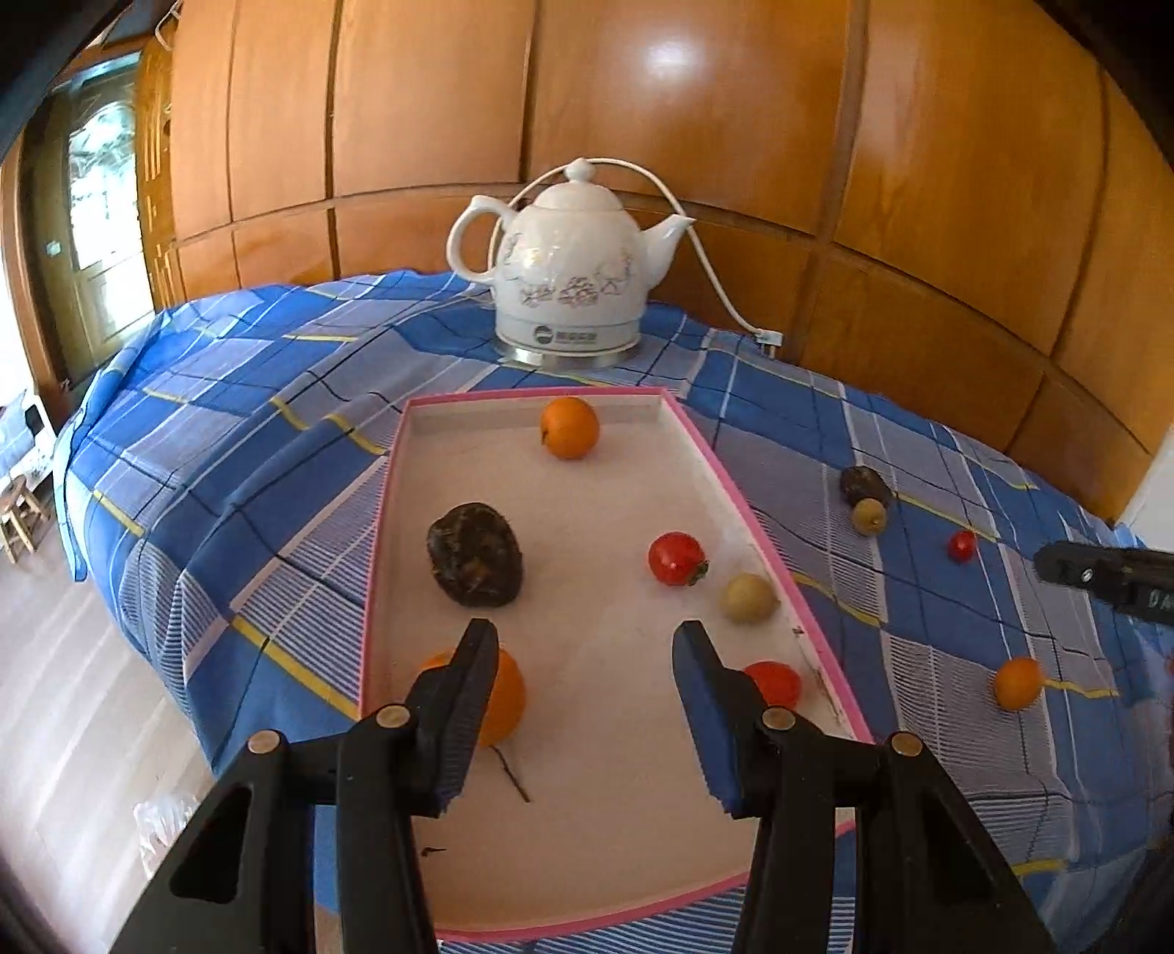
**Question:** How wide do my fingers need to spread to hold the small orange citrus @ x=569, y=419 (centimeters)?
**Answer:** 3.6 cm

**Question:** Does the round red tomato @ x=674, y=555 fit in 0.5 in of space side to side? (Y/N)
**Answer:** N

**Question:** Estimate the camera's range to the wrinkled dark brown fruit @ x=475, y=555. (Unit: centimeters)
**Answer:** 19.1 cm

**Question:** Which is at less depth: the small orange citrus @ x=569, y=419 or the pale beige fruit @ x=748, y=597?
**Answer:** the pale beige fruit

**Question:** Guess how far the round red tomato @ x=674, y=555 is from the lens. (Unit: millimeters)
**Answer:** 212 mm

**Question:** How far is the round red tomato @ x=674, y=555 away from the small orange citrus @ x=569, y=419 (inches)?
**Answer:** 4.4 in

